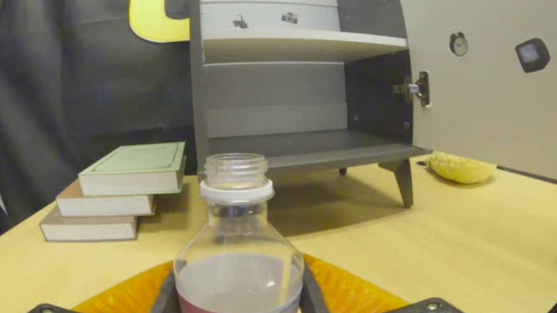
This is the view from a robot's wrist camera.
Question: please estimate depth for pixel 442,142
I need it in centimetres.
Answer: 38.3 centimetres

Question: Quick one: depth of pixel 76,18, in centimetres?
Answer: 59.3 centimetres

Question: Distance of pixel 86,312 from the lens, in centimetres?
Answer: 7.1 centimetres

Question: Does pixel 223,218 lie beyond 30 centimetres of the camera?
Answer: no

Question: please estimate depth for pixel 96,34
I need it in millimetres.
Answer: 631 millimetres

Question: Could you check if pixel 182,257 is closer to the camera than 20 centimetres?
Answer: yes

